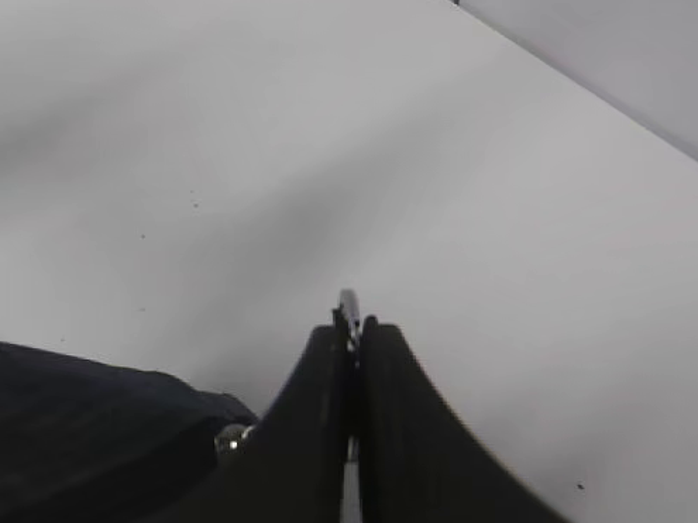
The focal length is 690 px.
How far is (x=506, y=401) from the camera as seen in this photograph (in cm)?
32.0

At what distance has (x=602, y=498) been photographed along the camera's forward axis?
296 millimetres

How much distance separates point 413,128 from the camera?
41.3cm

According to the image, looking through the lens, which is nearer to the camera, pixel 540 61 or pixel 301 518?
pixel 301 518

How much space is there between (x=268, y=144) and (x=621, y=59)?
0.211 m

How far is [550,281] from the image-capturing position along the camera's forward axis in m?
0.352

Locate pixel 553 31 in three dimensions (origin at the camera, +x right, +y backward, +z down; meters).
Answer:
(0.126, -0.420, -0.142)

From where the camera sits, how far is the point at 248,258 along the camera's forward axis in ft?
1.222

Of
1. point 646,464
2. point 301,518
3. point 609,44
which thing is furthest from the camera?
point 609,44

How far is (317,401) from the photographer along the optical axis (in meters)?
0.091

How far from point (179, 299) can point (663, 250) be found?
25.1cm

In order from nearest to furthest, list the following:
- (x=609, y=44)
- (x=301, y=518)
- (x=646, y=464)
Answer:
(x=301, y=518)
(x=646, y=464)
(x=609, y=44)

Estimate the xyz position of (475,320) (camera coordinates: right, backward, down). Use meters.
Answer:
(0.063, -0.343, 0.029)

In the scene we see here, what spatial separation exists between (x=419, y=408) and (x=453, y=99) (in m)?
0.359

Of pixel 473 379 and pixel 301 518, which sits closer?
pixel 301 518

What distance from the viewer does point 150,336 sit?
352 millimetres

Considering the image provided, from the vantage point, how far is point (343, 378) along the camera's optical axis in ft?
0.324

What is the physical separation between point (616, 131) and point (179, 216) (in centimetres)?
25.7

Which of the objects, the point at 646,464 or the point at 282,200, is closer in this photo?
the point at 646,464

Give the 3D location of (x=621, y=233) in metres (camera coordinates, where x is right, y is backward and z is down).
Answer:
(0.144, -0.363, -0.015)

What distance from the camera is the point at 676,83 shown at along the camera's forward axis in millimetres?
370

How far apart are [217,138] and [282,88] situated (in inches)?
2.20

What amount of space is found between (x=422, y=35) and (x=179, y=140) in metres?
0.174
